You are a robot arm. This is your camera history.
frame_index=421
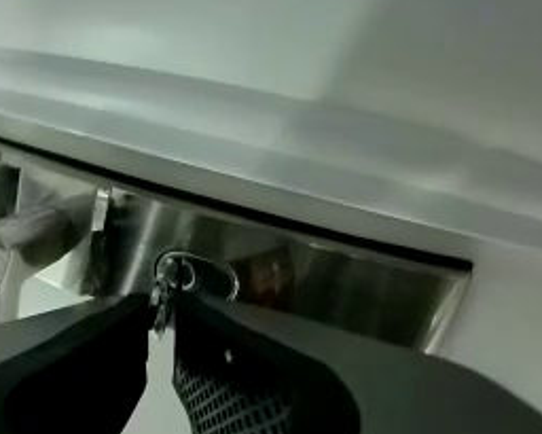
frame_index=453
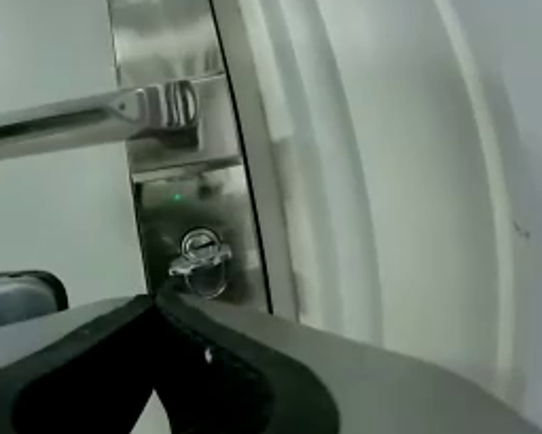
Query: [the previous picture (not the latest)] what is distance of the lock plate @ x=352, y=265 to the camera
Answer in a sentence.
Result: The scene depth at the lock plate @ x=352, y=265 is 14 cm.
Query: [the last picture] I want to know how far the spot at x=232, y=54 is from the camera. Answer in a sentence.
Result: The spot at x=232, y=54 has a depth from the camera of 18 cm.
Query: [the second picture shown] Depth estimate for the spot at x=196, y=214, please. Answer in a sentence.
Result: The spot at x=196, y=214 lies at roughly 17 cm from the camera.
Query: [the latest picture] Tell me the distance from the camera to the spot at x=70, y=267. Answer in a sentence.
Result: The spot at x=70, y=267 lies at roughly 17 cm from the camera.
